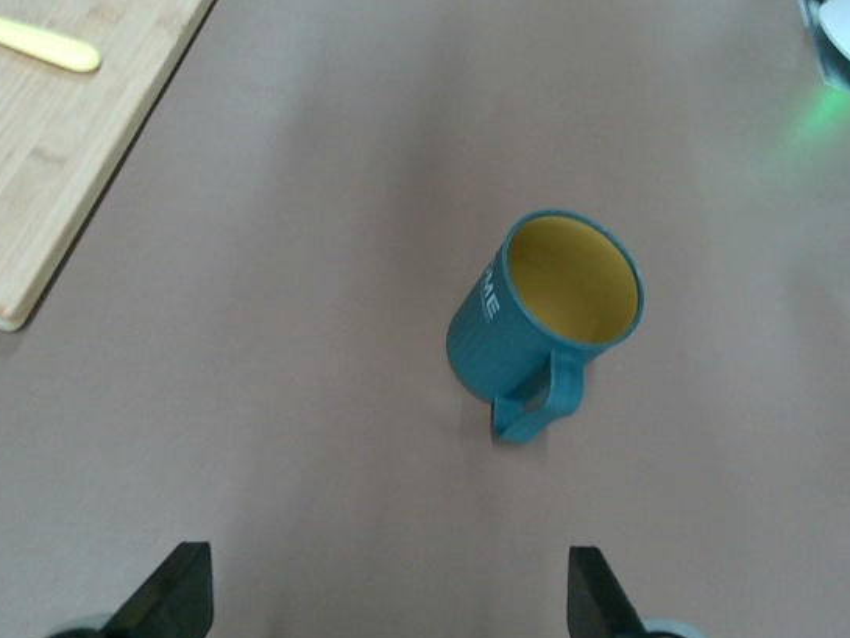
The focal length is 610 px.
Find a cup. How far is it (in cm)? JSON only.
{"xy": [559, 295], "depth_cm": 36.2}
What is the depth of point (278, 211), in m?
0.38
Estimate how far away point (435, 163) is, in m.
0.44
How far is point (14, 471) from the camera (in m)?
0.27
